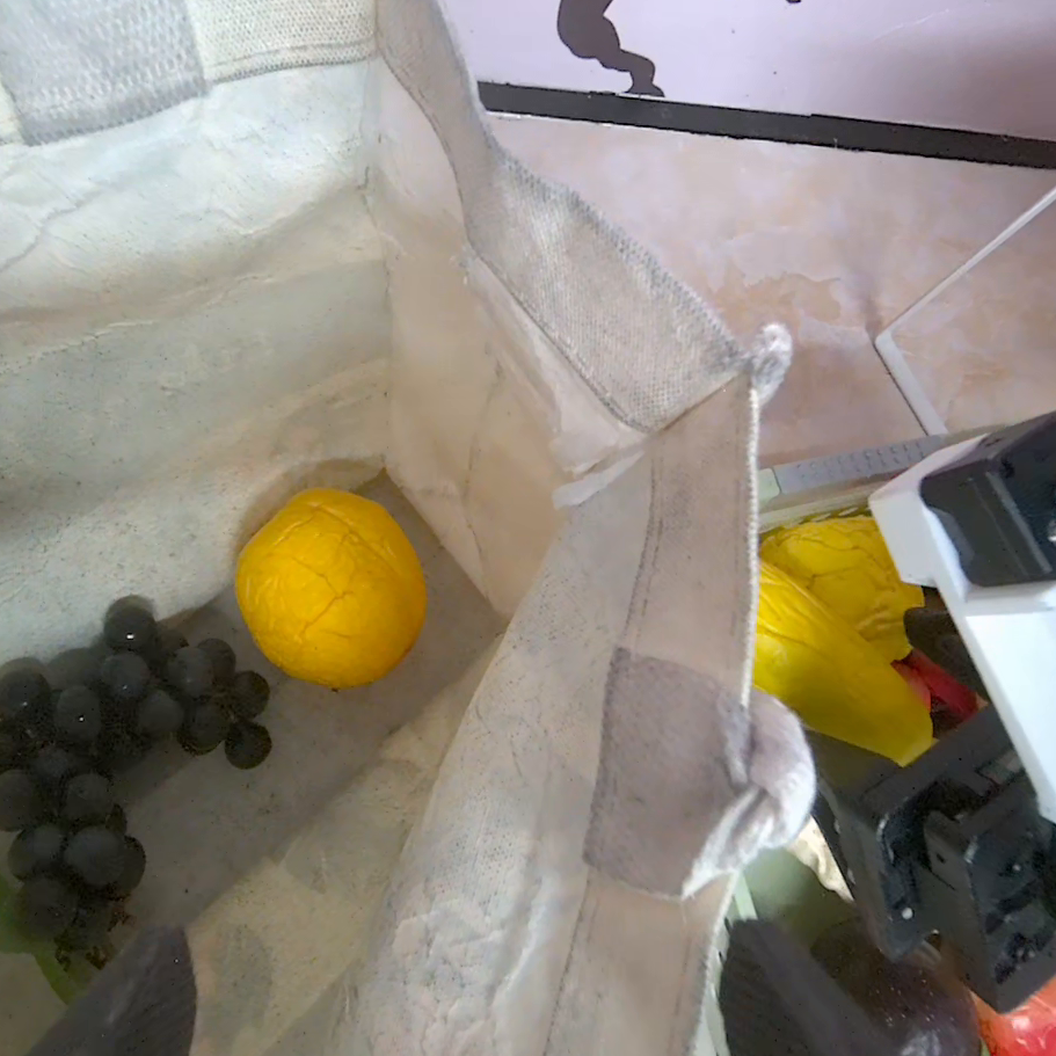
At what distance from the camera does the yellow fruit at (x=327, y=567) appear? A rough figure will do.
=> About 29 centimeters.
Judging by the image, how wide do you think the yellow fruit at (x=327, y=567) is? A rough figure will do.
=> About 7 centimeters.
